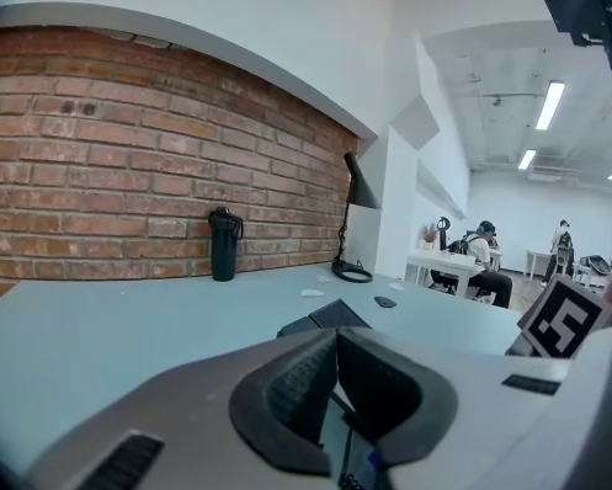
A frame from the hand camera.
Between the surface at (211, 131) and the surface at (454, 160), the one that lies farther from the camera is the surface at (454, 160).
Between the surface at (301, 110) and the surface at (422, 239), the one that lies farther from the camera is the surface at (422, 239).
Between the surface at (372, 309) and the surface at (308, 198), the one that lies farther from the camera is the surface at (308, 198).
